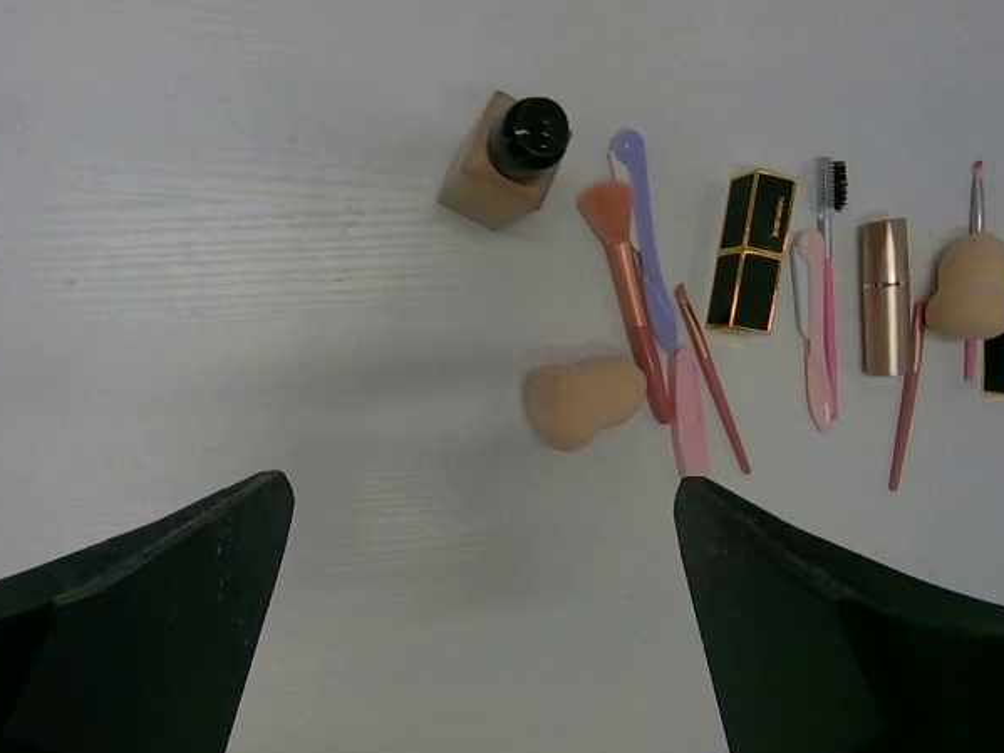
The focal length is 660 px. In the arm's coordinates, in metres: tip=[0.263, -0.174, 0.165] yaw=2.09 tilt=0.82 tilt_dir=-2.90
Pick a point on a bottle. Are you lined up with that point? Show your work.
Bottle: pixel (507, 160)
Spot straight below the gripper: (400, 416)
Error right in the image ≈ 0.024 m
Error up in the image ≈ 0.091 m
Image right, in the arm's axes = (cos(yaw), sin(yaw)) = (cos(2.09), sin(2.09)) = (-0.496, 0.868)
Image up, in the arm's axes = (-sin(yaw), cos(yaw)) = (-0.868, -0.496)
Move = error right × image right + error up × image up = 0.024 × (-0.496, 0.868) + 0.091 × (-0.868, -0.496) = (-0.091, -0.024) m
New position = tip + move = (0.263, -0.174) + (-0.091, -0.024) = (0.172, -0.198) m
Distance to move = √((-0.091)² + (-0.024)²) = 0.094 m
Lined up (within 0.02 m)? 0.094 ≥ 0.02, so no
